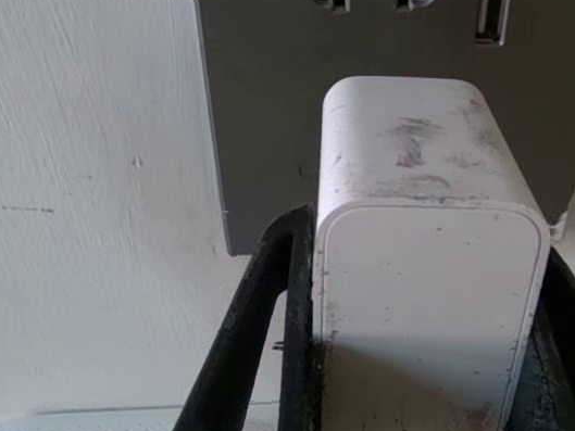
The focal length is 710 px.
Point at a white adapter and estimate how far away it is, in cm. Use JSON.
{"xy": [430, 257], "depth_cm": 8.9}
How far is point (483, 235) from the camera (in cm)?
8.7
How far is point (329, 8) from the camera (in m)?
0.152
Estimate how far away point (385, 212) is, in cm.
8.6
